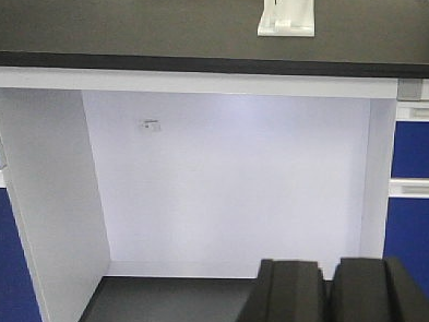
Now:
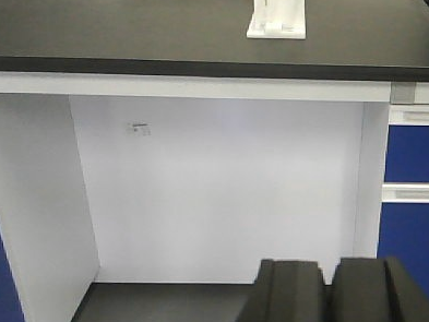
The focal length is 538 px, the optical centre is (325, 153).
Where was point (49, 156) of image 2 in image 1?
[63, 151]
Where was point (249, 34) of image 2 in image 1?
[259, 32]
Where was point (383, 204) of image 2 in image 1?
[390, 199]
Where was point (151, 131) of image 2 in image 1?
[161, 127]
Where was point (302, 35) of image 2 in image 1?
[311, 33]
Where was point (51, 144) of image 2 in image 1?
[65, 140]
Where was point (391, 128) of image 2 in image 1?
[398, 124]
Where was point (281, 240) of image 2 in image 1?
[288, 236]
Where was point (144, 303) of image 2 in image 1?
[154, 297]
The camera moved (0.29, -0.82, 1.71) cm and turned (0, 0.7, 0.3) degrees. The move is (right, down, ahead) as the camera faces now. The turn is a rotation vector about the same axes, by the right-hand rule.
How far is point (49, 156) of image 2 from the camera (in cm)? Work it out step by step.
In image 1: (63, 151)
Lens distortion: small
With the camera's turn undone = (63, 151) rotated by (0, -0.7, -0.3) degrees = (55, 152)
Disparity in x = 55 − 49 = 6 px, too small to triangulate
Estimated depth ≈ 112.0 cm
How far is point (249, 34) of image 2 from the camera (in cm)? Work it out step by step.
In image 1: (259, 32)
Lens distortion: small
With the camera's turn undone = (259, 32) rotated by (0, -0.7, -0.3) degrees = (252, 32)
Disparity in x = 252 − 249 = 3 px, too small to triangulate
Estimated depth ≈ 91.8 cm
